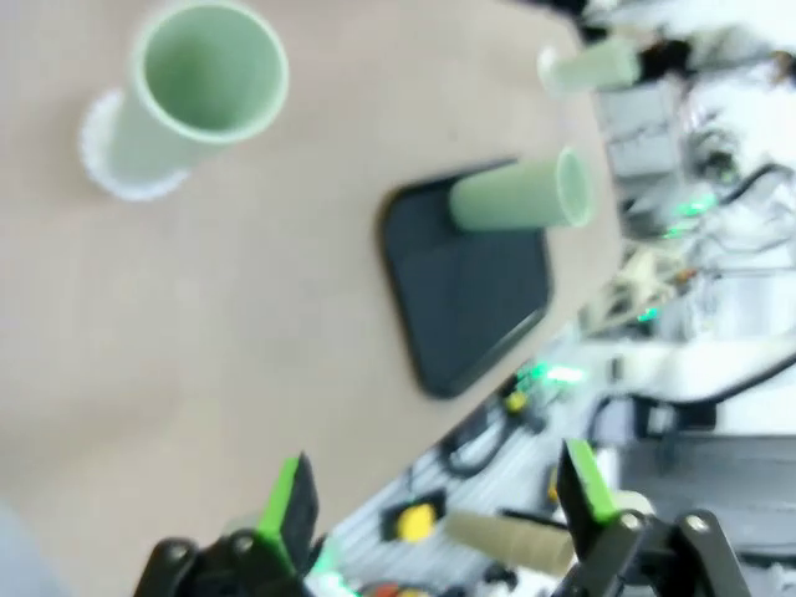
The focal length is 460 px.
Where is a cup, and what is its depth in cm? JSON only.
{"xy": [531, 193], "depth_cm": 46.8}
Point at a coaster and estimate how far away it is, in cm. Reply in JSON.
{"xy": [474, 291], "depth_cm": 59.6}
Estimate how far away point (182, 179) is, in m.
0.337
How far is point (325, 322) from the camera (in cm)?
44.0
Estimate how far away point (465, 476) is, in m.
0.832
